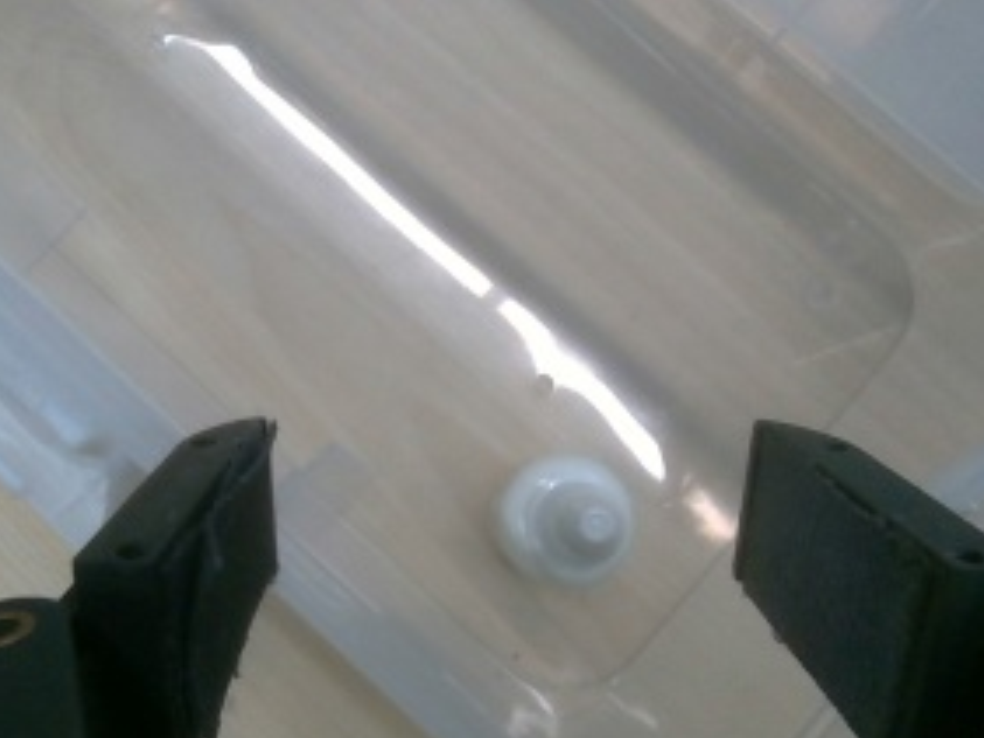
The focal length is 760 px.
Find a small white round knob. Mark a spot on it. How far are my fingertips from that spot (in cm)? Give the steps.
Where the fingertips would meet: pixel (496, 460), depth ≈ 11.2 cm
Small white round knob: pixel (565, 508), depth ≈ 22.5 cm
Forward = object depth - fingertip depth = 22.5 - 11.2 = 11.3 cm
Right of the fingertips ≈ 2.9 cm
Down from the fingertips ≈ 2.1 cm
Straight-line distance = √(forward² + right² + down²) = √(11.3² + 2.9² + 2.1²) = 11.9 cm
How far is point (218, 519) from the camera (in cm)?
8.0
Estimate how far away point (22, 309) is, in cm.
13.3
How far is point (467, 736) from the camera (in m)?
0.218
